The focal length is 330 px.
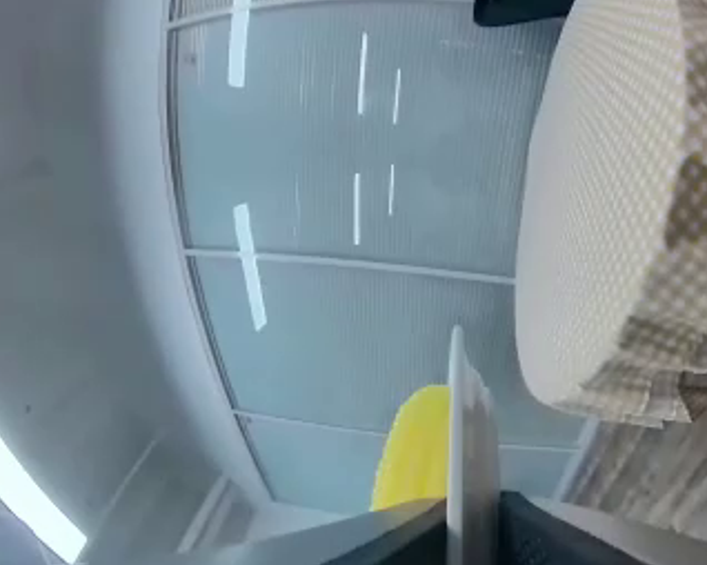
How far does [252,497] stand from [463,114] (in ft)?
10.271

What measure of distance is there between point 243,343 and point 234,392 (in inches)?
16.62

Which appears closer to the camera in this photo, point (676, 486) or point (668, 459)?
point (676, 486)

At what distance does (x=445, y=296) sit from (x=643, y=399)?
112.6 centimetres

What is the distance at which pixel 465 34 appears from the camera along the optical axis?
1.054 metres

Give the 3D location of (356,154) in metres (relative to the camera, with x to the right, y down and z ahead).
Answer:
(-0.003, -0.504, 1.354)

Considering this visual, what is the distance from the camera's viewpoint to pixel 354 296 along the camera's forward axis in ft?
5.243

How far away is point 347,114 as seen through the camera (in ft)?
4.281

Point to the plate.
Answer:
(461,523)

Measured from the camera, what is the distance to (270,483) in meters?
2.516

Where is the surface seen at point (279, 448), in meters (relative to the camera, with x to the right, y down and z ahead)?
(-0.568, 1.111, 2.260)

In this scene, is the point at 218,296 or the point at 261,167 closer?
the point at 261,167

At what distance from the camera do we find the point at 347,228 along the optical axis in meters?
1.483

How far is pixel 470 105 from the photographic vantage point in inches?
44.91

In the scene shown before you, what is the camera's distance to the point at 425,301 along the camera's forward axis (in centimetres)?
149.4

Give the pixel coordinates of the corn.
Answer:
(416, 457)

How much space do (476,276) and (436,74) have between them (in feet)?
2.680

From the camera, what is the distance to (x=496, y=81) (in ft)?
3.526

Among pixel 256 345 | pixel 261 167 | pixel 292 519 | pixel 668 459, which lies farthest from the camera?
pixel 292 519
